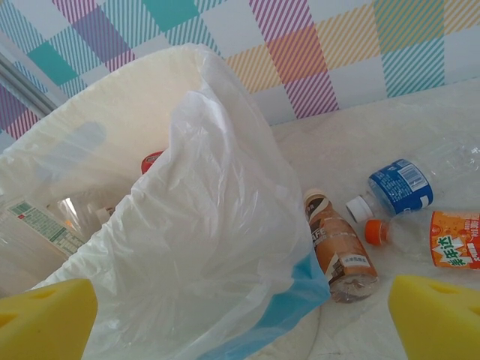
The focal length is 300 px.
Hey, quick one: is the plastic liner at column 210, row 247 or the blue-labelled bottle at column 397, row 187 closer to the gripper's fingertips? The plastic liner
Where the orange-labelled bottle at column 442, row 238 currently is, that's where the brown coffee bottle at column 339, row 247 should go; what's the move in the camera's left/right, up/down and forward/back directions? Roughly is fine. 92 millimetres to the right, 16 millimetres up, 32 millimetres back
